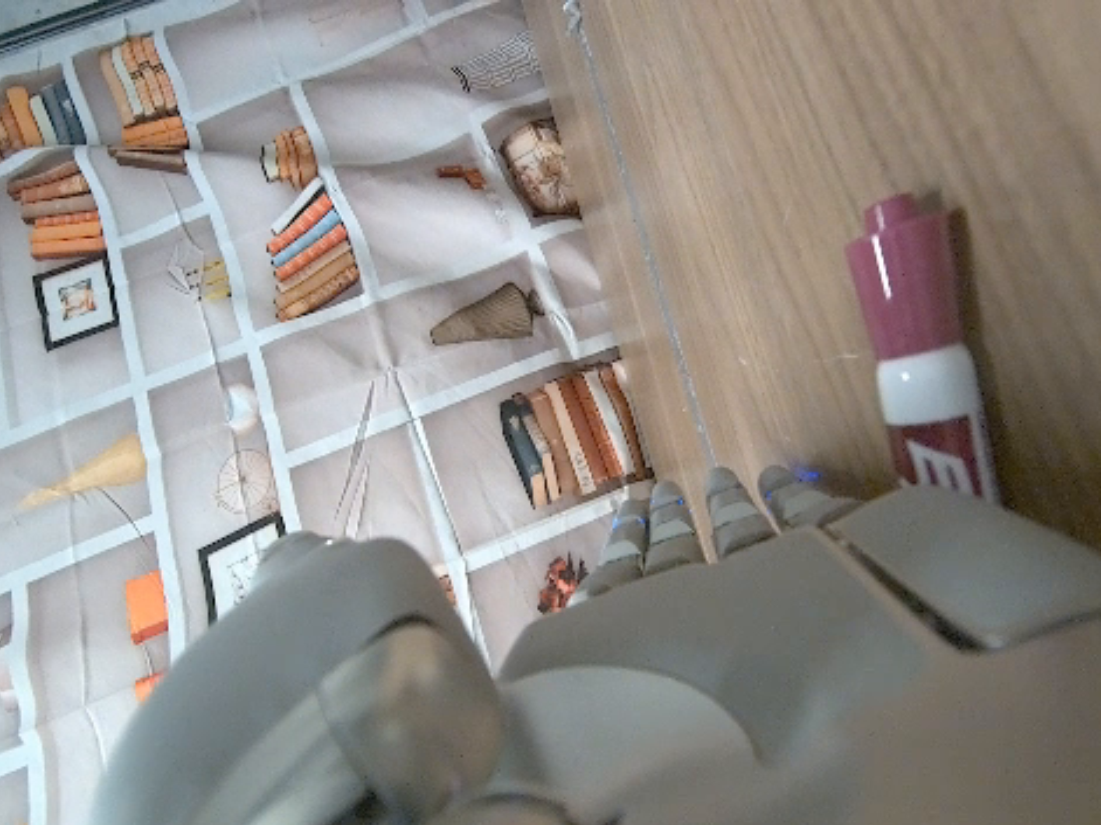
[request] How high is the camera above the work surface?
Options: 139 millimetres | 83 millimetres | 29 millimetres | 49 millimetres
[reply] 83 millimetres
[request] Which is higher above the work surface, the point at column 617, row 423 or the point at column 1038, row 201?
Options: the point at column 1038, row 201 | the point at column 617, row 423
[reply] the point at column 617, row 423
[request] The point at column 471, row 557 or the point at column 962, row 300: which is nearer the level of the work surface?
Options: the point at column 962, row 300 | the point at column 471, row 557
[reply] the point at column 962, row 300
